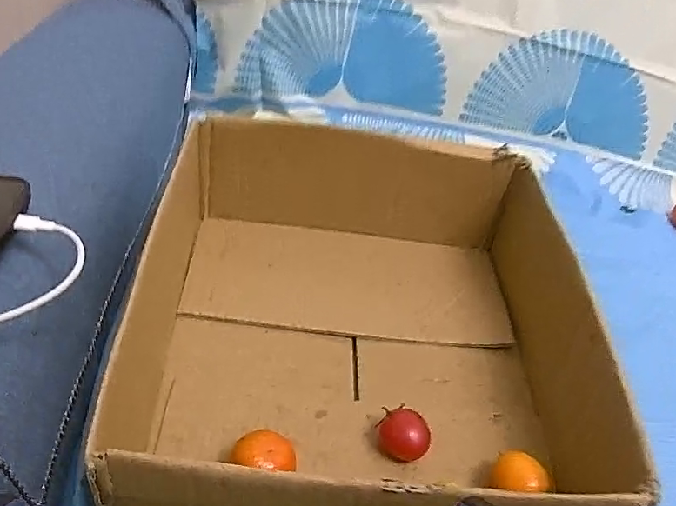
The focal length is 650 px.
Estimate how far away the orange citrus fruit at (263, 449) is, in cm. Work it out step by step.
Physical size ≈ 3.7 cm
Opposite edges: (234, 443), (296, 457)
Apparent size = √((296 − 234)² + (457 − 443)²) = 64 px
Depth = focal length × physical size ÷ apparent size = 650 × 3.7 ÷ 64 = 37.6 cm
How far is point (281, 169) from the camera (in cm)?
53.6
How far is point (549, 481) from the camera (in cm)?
38.5
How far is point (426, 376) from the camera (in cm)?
45.7
